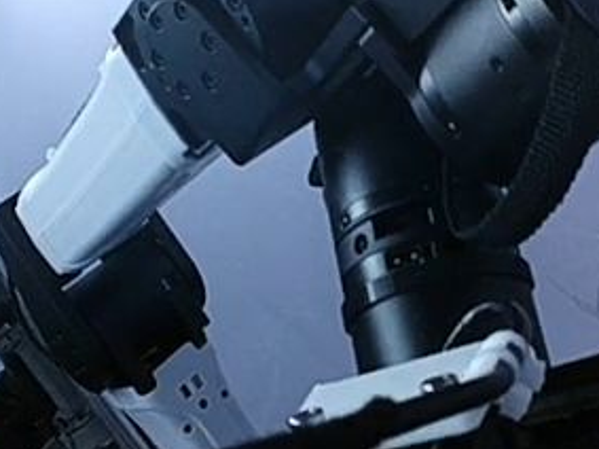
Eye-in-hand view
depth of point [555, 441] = 16.4 cm
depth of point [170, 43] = 22.0 cm
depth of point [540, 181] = 16.6 cm
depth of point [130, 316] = 41.6 cm
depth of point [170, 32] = 21.7 cm
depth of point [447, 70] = 17.7 cm
